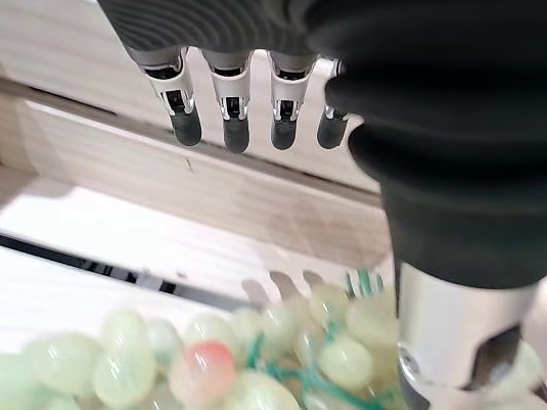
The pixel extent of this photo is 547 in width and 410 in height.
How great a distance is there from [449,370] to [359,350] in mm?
53

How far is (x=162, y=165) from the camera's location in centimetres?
25.1

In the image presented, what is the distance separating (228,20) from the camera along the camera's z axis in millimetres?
74

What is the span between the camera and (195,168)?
0.249 m

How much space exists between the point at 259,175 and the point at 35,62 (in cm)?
16.9

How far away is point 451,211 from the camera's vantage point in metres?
0.056

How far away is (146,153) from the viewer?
24.8 cm

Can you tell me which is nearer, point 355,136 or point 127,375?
point 355,136

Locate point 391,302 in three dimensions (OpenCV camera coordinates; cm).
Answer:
(4.8, 4.0, 13.4)

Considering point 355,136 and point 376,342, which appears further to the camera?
point 376,342

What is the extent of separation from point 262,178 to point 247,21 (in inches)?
6.83

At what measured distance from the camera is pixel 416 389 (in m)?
0.077

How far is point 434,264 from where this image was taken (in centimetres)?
6.3

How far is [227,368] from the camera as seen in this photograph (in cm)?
9.7

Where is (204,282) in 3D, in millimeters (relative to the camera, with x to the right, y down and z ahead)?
(-49, 55, 222)

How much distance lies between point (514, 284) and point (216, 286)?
0.189 meters

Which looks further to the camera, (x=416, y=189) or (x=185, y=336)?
(x=185, y=336)
